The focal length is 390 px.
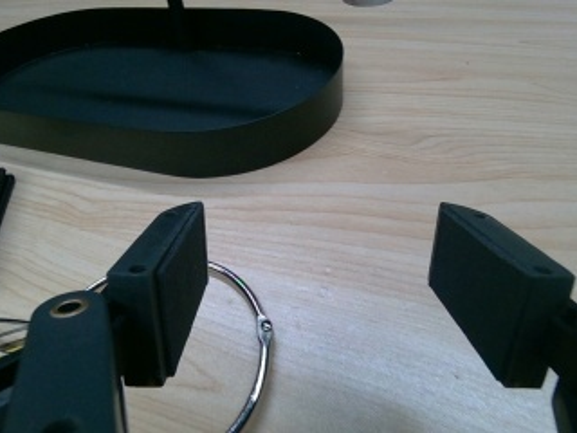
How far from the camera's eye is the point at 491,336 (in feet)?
0.255

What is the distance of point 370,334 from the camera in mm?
141

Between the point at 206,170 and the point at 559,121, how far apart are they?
19.7 centimetres

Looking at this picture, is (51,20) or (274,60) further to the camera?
(51,20)

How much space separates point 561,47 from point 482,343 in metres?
0.285

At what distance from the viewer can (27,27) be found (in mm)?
328

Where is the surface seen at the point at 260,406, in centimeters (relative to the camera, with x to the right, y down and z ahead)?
(-0.9, 6.2, 12.7)

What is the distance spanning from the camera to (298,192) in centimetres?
19.7

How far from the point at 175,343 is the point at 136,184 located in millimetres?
154

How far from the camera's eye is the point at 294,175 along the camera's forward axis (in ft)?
0.674

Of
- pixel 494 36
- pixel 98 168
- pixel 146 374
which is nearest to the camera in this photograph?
pixel 146 374

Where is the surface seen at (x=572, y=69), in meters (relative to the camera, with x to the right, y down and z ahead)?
(0.184, -0.095, 0.252)

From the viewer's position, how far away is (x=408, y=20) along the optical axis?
0.331 m

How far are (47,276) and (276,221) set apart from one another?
105mm

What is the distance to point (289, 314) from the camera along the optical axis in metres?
0.150

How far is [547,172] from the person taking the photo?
0.190 meters

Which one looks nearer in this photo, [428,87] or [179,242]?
[179,242]
